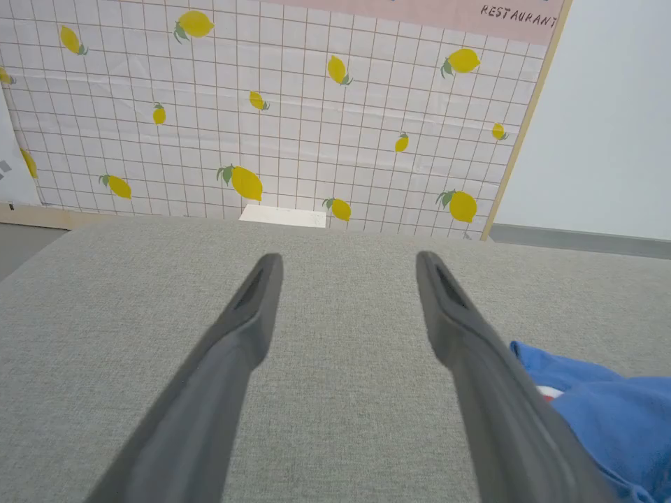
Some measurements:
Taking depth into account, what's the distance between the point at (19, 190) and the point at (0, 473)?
38.2 inches

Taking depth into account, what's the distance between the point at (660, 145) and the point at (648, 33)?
12.7 inches

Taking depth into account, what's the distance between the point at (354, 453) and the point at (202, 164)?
30.5 inches

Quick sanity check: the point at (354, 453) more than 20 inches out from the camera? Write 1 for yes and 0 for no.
0

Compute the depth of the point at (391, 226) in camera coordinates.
35.4 inches

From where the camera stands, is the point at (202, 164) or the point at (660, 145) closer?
the point at (202, 164)

